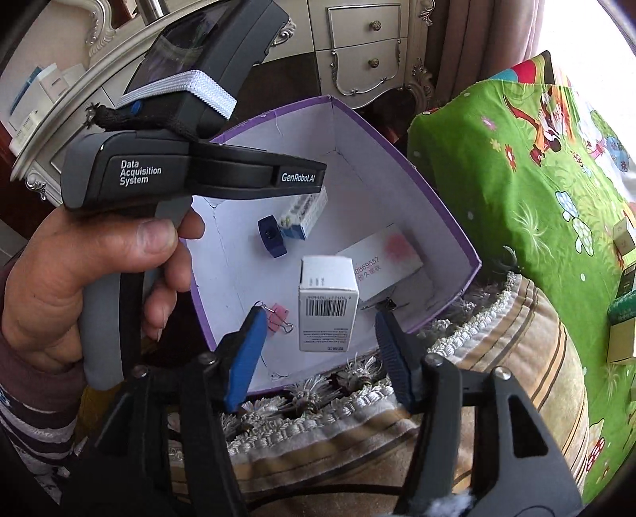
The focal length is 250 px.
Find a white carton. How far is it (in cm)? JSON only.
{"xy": [382, 259], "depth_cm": 27.7}
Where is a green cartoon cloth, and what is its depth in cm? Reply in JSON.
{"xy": [520, 160], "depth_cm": 22.8}
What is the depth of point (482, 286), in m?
0.22
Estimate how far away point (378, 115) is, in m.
1.10
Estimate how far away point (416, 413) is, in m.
0.06
